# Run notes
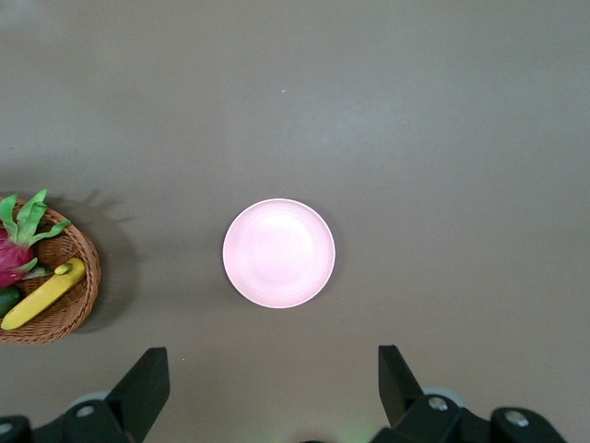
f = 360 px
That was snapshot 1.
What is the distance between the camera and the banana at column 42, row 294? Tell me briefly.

The camera is 23.3 inches from the banana at column 42, row 294.

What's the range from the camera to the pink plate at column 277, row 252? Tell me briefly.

About 25.4 inches from the camera.

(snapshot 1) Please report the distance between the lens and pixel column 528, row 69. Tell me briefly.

I'd estimate 24.5 inches.

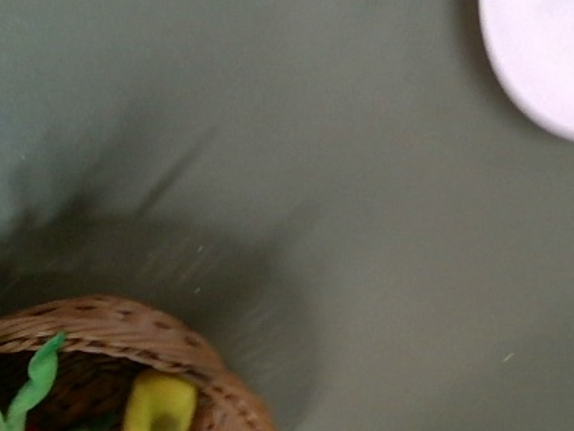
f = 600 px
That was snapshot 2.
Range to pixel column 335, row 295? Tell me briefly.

That's 15.2 inches.

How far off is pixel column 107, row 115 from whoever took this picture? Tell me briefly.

The camera is 12.2 inches from pixel column 107, row 115.

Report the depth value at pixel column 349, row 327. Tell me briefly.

Maybe 15.7 inches.

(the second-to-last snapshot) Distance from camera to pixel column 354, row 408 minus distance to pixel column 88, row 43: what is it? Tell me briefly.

Just about 3.9 inches.

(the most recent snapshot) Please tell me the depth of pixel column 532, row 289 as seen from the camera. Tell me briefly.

Around 16.1 inches.

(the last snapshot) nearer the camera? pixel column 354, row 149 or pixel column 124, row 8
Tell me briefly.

That would be pixel column 124, row 8.

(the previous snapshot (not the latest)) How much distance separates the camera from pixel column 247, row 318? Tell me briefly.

The depth is 26.4 inches.

